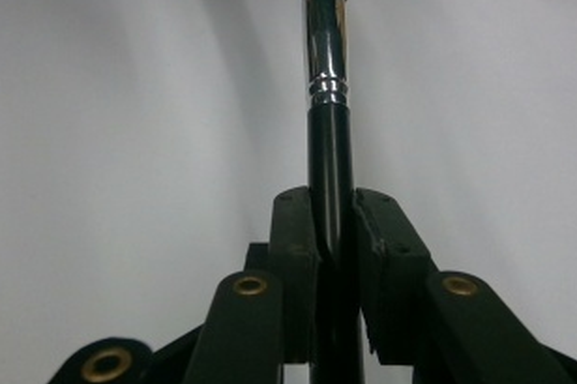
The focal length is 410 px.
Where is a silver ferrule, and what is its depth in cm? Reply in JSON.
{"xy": [323, 0], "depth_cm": 10.7}
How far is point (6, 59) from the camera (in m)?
0.179
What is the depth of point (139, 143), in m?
0.167
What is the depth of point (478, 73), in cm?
19.2
